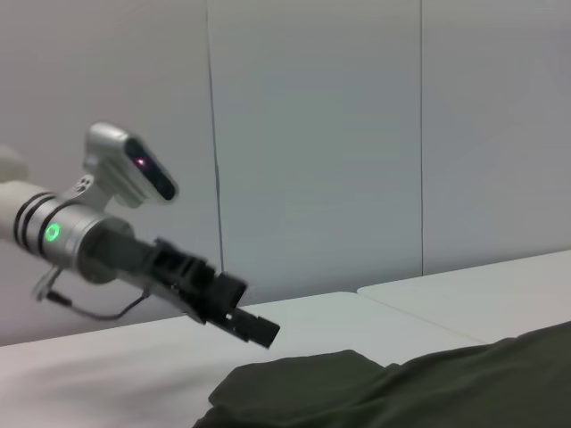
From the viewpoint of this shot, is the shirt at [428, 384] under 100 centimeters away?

yes

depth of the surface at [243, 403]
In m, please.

0.507

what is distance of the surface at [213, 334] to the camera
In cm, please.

71.9

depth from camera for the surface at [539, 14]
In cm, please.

106.7

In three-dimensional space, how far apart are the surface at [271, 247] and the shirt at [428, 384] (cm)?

43.2

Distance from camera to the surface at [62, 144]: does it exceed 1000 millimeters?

no

